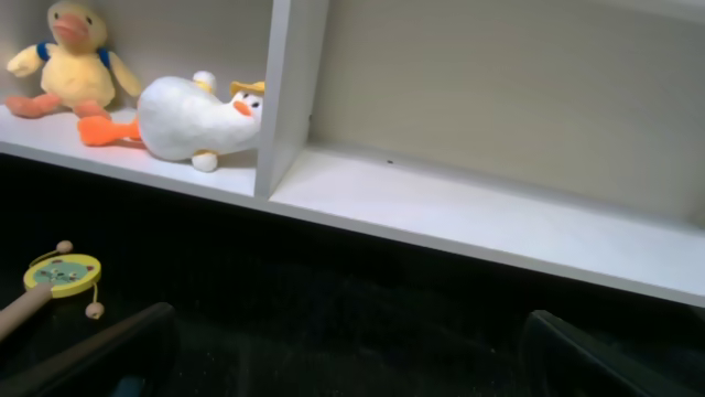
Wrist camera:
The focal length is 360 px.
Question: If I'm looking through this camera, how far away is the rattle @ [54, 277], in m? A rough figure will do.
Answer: 0.28 meters

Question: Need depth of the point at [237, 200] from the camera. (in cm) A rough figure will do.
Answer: 31 centimeters

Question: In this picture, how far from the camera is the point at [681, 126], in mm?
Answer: 433 millimeters

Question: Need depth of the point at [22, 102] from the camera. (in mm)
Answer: 355 millimeters

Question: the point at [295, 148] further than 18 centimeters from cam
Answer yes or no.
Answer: yes

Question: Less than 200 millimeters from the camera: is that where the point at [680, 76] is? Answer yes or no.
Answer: no

